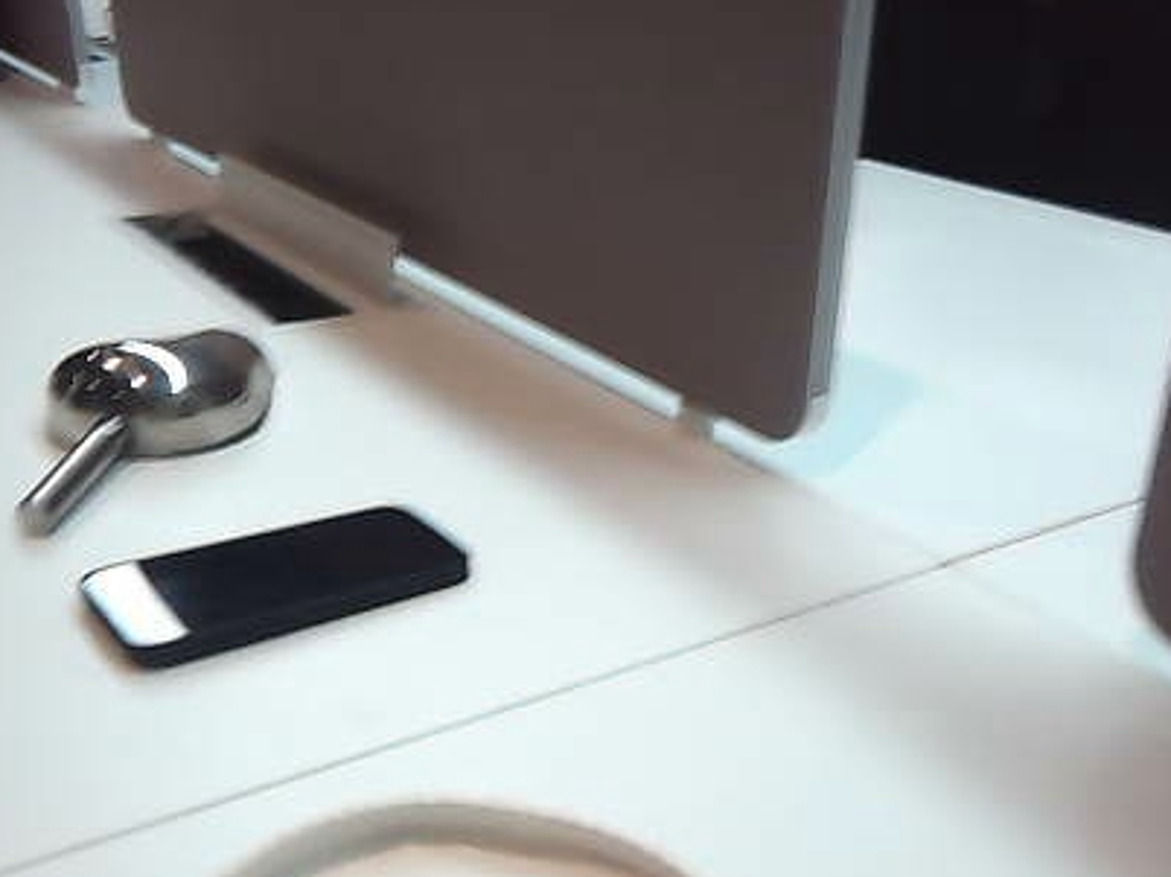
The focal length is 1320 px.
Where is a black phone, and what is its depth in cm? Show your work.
Pixel: (176, 607)
Edge pixels: (107, 622), (454, 545)
Size in pixels = sqrt((454 - 107)**2 + (622 - 545)**2) = 355 px
Actual size ~ 16.0 cm
Depth = focal length * actual size / size in pixels = 1320 * 16.0 / 355 = 59.5 cm
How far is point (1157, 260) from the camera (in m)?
1.20
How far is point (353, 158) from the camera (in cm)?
104.3
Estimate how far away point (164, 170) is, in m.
1.42
